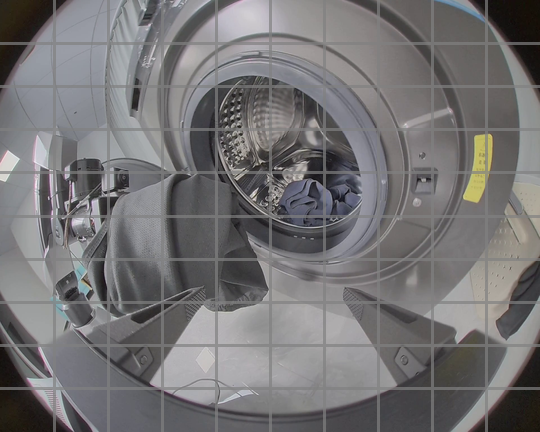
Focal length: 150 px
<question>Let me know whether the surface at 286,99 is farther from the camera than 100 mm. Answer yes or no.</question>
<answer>yes</answer>
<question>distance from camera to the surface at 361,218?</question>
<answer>around 140 mm</answer>
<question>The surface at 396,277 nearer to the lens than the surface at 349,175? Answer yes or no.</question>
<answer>yes</answer>
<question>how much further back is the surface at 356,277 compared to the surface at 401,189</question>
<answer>around 116 mm</answer>
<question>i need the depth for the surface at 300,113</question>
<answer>around 336 mm</answer>
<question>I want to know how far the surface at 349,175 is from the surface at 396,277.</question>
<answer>around 366 mm</answer>
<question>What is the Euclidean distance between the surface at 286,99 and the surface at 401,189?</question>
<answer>around 391 mm</answer>
